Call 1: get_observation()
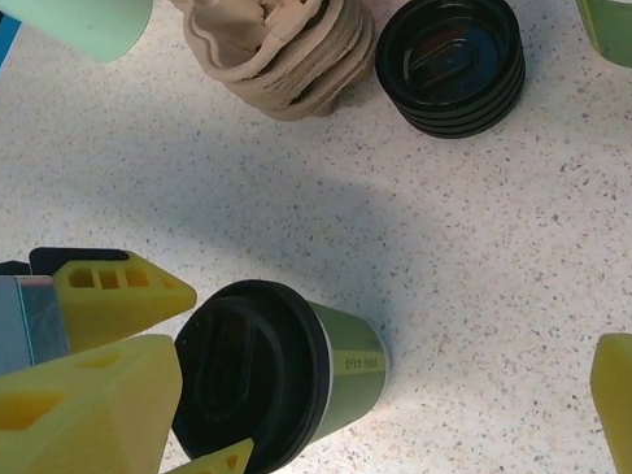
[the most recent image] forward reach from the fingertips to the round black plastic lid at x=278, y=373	0.089 m.
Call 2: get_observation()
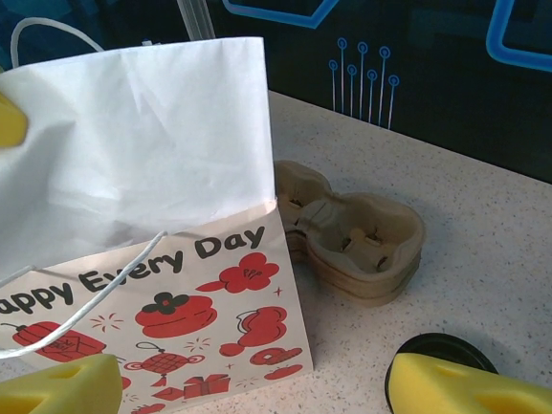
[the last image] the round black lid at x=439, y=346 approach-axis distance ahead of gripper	0.194 m.
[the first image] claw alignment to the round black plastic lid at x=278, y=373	0.044 m left, 0.103 m down.
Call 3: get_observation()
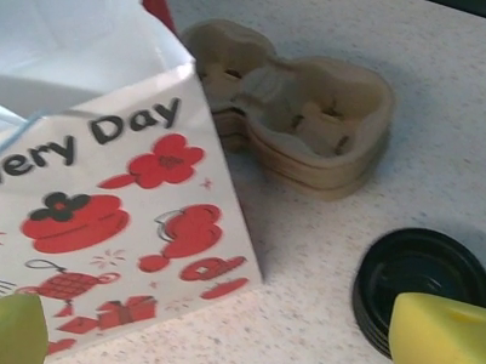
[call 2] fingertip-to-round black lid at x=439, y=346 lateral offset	0.173 m right.
